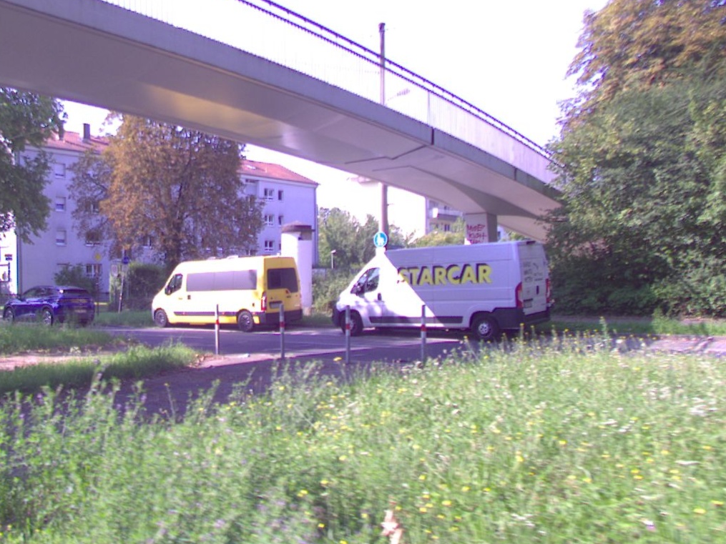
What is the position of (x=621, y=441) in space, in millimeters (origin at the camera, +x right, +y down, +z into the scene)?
(1697, 1114, 5160)

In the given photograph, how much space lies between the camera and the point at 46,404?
348 inches

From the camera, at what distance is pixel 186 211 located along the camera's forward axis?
117 ft

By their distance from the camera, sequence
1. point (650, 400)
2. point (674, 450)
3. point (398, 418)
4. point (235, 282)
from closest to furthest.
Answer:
point (674, 450), point (398, 418), point (650, 400), point (235, 282)

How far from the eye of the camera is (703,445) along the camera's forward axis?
508 cm

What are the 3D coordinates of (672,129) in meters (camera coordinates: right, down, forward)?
(9.42, -4.28, 24.57)

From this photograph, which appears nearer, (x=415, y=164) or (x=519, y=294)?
(x=519, y=294)

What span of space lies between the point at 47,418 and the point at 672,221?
2082 cm

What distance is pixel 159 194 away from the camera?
34385 millimetres

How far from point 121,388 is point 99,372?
1.83 metres

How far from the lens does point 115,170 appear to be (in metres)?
34.0

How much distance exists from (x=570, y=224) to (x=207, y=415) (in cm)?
1835

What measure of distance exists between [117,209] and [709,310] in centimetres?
2623

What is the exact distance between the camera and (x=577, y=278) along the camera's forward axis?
2514 cm

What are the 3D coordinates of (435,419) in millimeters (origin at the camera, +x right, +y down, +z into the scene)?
(514, 1079, 5492)

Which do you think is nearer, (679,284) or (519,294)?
(519,294)

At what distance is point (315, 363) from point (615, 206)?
46.4 ft

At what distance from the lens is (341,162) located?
20413 mm

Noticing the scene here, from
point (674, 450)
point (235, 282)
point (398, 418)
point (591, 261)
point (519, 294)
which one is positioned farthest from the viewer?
point (591, 261)

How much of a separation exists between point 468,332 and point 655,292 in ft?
25.2

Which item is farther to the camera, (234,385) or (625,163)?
(625,163)

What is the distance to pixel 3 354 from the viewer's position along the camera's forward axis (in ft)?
44.5

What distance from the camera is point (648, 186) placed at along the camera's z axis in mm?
24296
